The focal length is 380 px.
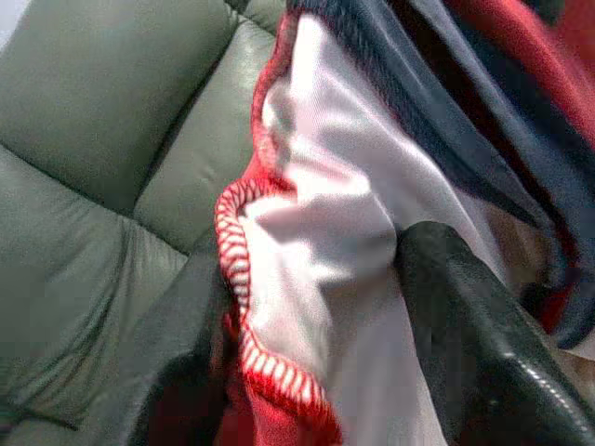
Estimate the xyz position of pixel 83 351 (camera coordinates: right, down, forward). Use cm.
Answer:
(-47.3, 28.4, 81.8)

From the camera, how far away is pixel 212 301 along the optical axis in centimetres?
6.1

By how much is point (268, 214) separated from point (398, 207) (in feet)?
0.12

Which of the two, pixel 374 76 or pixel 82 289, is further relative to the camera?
pixel 82 289

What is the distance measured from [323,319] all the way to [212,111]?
32.99 inches

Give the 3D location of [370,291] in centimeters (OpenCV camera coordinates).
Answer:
(1.7, 1.7, 9.2)

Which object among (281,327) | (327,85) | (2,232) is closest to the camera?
(281,327)

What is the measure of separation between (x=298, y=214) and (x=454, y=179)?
0.05 metres

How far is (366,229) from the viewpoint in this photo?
0.291 ft

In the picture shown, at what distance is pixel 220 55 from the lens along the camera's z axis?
84.8 cm

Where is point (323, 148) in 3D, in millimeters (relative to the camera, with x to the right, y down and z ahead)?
(5, -17, 86)

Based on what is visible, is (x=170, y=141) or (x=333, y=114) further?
(x=170, y=141)

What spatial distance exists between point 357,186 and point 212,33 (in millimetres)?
863

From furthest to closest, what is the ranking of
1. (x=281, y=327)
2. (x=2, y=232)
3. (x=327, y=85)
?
1. (x=2, y=232)
2. (x=327, y=85)
3. (x=281, y=327)

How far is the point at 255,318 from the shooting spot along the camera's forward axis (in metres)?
0.06

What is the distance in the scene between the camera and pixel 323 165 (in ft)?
0.28

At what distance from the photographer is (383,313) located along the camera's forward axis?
0.10 meters

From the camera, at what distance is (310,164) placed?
8.5 centimetres

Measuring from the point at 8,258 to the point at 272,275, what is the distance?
905 millimetres

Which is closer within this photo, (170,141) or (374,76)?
(374,76)

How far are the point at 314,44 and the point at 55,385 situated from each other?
0.99 m

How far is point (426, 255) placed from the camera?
0.268 ft

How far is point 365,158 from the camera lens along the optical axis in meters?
0.09
